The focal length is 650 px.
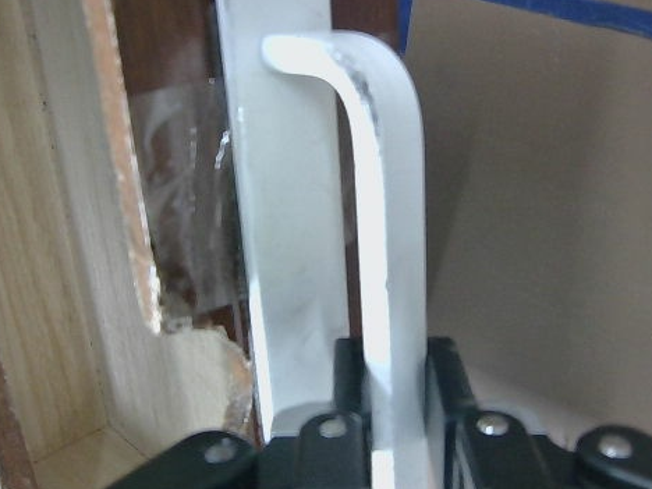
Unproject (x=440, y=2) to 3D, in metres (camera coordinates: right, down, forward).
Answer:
(0.051, -0.107, 0.282)

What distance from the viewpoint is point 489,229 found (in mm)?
302

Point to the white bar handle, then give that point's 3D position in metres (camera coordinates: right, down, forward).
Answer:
[381,202], at (0.010, -0.008, 0.123)

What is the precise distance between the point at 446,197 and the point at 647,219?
95mm

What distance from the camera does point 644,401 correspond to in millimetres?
272

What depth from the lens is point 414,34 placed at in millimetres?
297

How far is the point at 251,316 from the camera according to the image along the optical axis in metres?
0.15

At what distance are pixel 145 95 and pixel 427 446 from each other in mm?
97

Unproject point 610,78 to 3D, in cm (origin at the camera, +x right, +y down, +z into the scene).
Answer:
(10.7, -6.2, 23.9)

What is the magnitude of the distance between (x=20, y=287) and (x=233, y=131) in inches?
10.74

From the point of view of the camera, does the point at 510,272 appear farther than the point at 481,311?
No

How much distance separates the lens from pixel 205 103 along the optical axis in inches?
5.35

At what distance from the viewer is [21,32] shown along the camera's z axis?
32.4 centimetres

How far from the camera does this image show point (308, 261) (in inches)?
5.98

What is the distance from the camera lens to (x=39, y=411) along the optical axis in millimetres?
386

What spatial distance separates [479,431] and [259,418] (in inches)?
2.87

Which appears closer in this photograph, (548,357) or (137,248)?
(137,248)

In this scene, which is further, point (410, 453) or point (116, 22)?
point (410, 453)
